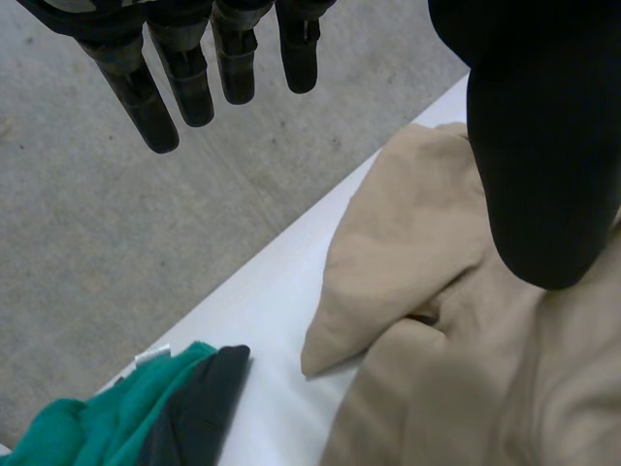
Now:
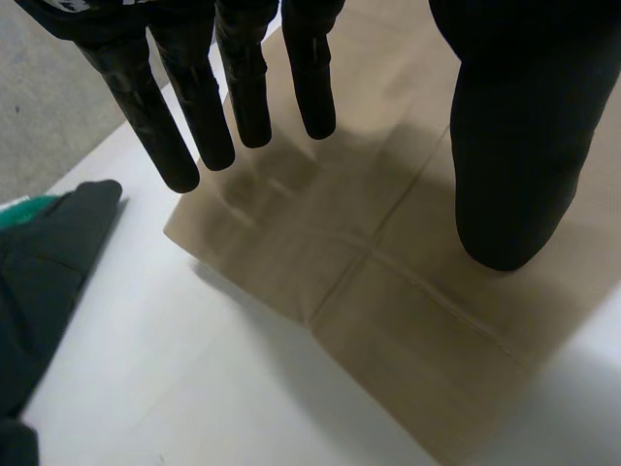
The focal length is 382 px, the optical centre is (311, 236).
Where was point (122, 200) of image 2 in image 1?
[249, 361]
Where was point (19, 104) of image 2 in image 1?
[165, 260]
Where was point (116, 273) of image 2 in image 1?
[251, 435]
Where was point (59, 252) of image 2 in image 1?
[210, 413]
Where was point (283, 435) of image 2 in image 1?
out of view
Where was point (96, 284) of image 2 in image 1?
[234, 443]
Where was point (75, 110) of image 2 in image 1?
[202, 263]
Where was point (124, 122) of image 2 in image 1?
[237, 271]
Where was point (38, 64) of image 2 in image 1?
[183, 231]
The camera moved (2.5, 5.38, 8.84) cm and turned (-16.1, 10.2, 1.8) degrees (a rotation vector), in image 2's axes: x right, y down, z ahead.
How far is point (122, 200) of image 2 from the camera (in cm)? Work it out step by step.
Match in image 1: (249, 361)
Lens distortion: small
Corrected for the turn = (249, 361) rotated by (16.1, -10.2, -1.8) degrees = (183, 255)
Parallax in x = 183 − 122 = 61 px
Pixels from centre = 183 − 311 = -128 px
Depth = (focal length × move right − pixels from centre × move ahead) ÷ parallax = (382 × 2.5 − (-128) × 8.84) ÷ 61 = (955 − (-1131.52)) ÷ 61 = 2086.52 ÷ 61 = 34.2 cm
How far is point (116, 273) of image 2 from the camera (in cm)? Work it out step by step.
Match in image 1: (251, 435)
Lens distortion: small
Corrected for the turn = (251, 435) rotated by (16.1, -10.2, -1.8) degrees = (192, 321)
Parallax in x = 192 − 116 = 76 px
Pixels from centre = 192 − 311 = -119 px
Depth = (focal length × move right − pixels from centre × move ahead) ÷ parallax = (382 × 2.5 − (-119) × 8.84) ÷ 76 = (955 − (-1051.96)) ÷ 76 = 2006.96 ÷ 76 = 26.4 cm
